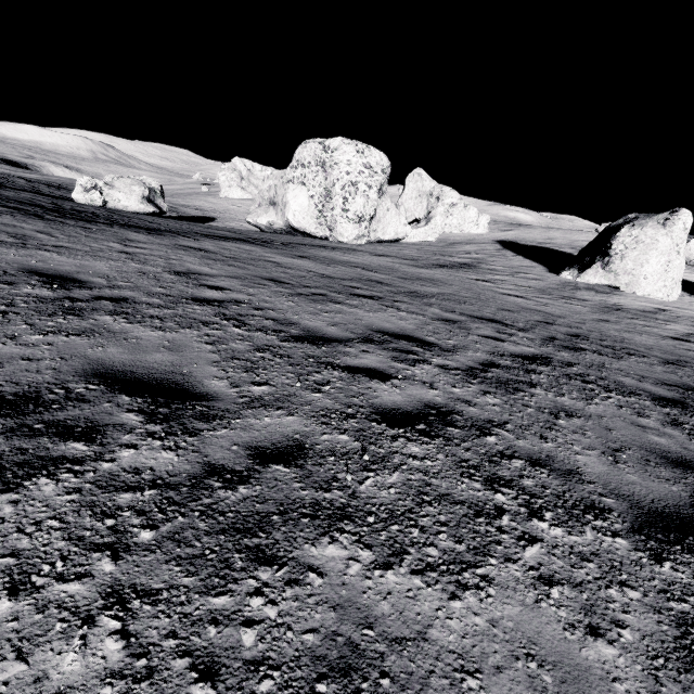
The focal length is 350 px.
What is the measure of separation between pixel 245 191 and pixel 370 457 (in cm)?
7406

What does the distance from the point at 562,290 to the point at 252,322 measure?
722 inches

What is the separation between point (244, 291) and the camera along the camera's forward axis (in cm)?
702

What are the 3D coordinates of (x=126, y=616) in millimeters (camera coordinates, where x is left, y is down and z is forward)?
(917, 1119, 1441)

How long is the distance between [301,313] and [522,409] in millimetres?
3826

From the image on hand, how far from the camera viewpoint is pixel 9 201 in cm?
1411

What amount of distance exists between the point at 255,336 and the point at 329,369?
1.24m

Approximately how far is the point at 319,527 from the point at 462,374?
3.49 meters

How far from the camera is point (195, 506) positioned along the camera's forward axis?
200 cm

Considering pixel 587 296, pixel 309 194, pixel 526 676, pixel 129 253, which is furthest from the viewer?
pixel 309 194

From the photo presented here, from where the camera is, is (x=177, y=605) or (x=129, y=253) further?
(x=129, y=253)

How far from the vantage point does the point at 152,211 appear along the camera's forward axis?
26.9 meters

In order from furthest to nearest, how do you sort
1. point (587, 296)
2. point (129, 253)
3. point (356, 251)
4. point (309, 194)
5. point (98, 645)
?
point (309, 194) > point (356, 251) > point (587, 296) > point (129, 253) > point (98, 645)

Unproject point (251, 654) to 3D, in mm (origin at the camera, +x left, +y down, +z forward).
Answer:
(387, 1239, 1398)

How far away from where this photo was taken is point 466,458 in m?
3.00

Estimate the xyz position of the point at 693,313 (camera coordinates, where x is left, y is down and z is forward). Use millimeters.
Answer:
(-16771, -1601, 16797)

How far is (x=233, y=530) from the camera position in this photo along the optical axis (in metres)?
1.91

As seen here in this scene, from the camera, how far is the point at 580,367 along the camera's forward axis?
6586 millimetres

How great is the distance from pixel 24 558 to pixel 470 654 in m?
2.06

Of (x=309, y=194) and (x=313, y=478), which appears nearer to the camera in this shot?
(x=313, y=478)

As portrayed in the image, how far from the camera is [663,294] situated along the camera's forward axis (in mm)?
18875

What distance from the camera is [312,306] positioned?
6.92 m

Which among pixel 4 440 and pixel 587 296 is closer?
pixel 4 440
